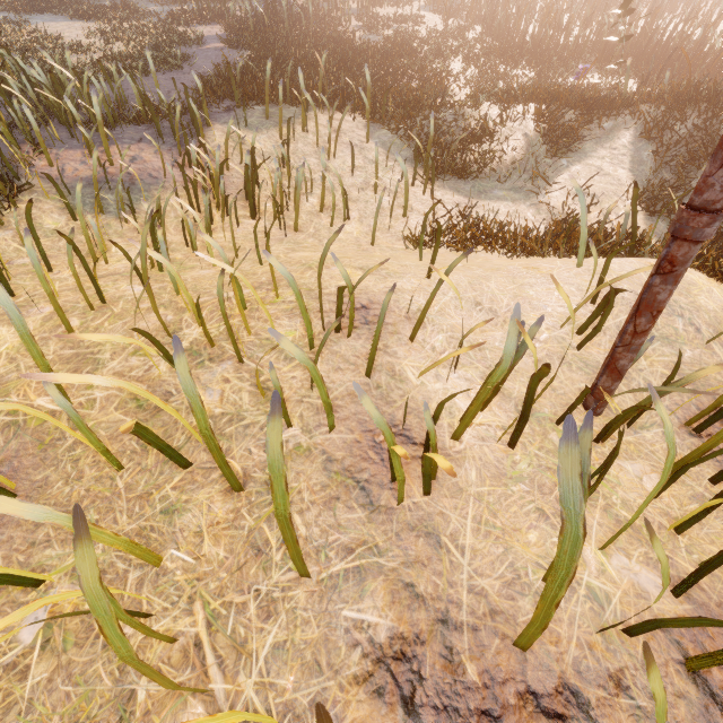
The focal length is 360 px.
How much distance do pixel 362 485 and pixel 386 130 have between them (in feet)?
28.9

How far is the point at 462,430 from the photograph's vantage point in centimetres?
234

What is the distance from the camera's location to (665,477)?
1.68 meters

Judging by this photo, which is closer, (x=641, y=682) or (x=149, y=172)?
(x=641, y=682)

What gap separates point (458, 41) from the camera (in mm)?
14086

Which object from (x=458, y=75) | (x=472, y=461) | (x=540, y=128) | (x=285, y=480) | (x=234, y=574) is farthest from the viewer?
(x=458, y=75)

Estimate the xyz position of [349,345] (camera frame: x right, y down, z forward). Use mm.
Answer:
(-98, -135, 2975)

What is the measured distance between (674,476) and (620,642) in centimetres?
116

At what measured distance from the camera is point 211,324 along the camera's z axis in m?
3.31

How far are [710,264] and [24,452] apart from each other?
700 centimetres

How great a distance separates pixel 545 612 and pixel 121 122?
10155 mm

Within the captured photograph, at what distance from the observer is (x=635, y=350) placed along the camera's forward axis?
2.44m

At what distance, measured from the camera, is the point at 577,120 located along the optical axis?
7.91 meters

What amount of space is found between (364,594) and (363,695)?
1.20 feet

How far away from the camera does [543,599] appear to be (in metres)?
1.29

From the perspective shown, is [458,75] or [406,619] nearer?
[406,619]

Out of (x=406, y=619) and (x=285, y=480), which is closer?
(x=285, y=480)

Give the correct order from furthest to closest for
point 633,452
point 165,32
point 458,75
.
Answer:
point 165,32 > point 458,75 > point 633,452

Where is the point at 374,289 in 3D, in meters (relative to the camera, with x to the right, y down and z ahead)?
(0.13, -0.71, 3.58)

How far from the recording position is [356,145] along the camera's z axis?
8.13 metres

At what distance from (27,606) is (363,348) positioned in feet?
7.49

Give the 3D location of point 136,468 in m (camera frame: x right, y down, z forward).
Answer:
(-1.47, 0.70, 2.36)

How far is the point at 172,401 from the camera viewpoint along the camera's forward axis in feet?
8.85
